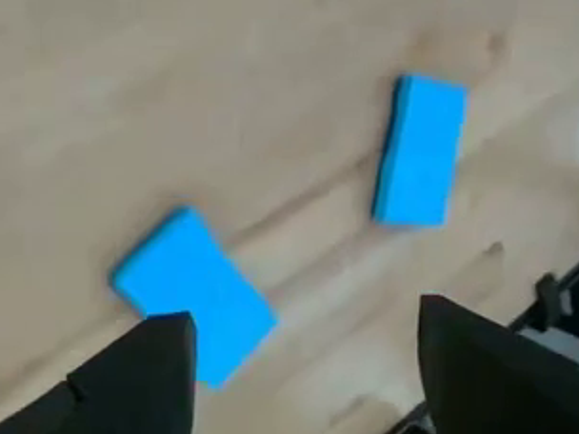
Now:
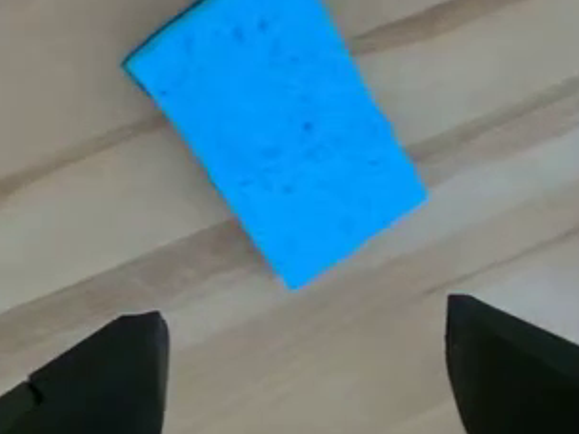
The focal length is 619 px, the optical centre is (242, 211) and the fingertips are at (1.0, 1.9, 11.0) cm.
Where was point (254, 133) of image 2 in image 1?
[184, 302]
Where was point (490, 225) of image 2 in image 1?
[313, 330]
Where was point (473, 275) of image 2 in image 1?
[310, 361]
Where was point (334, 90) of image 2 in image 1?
[221, 271]
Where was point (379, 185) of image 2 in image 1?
[252, 319]
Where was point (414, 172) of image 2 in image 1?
[268, 307]
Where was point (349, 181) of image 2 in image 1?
[236, 319]
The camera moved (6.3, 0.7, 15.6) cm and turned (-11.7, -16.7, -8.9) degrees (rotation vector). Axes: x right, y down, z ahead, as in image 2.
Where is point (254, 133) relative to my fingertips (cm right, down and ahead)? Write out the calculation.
Same point in image 1: (184, 302)
Lens distortion: small
Corrected for the turn = (184, 302) rotated by (11.7, 16.7, 8.9) degrees = (362, 179)
Shift in x = 362 - 254 = 108 px
Pixels from centre = 362 - 242 = 120 px
Depth = (focal length × move right - pixels from centre × move ahead) / shift = (619 × 6.3 - 120 × 15.6) / 108 = (3899.7 - 1872) / 108 = 2027.7 / 108 = 18.8 cm
Right of the camera = (x - centre x) × depth / focal length = (254 - 242) × 18.8 / 619 = 0.4 cm
Down from the camera = (y - centre y) × depth / focal length = (133 - 211) × 18.8 / 619 = -2.4 cm
From the fingertips = (right, down, depth) - fingertips = (0.4, -2.4, 18.8) - (1.0, 1.9, 11.0) = (-0.6, -4.3, 7.8) cm
Between the fingers? no
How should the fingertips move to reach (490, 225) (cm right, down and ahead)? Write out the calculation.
Same point in image 1: (313, 330)
Lens distortion: small
Corrected for the turn = (313, 330) rotated by (11.7, 16.7, 8.9) degrees = (493, 231)
Shift in y = 231 - 225 = 6 px, too small to triangulate
Depth by eye ≈ 25.9 cm
Right of the camera = (x - centre x) × depth / focal length = (490 - 242) × 25.9 / 619 = 10.4 cm
Down from the camera = (y - centre y) × depth / focal length = (225 - 211) × 25.9 / 619 = 0.6 cm
From the fingertips = (right, down, depth) - fingertips = (10.4, 0.6, 25.9) - (1.0, 1.9, 11.0) = (9.4, -1.3, 14.9) cm
Between the fingers? no
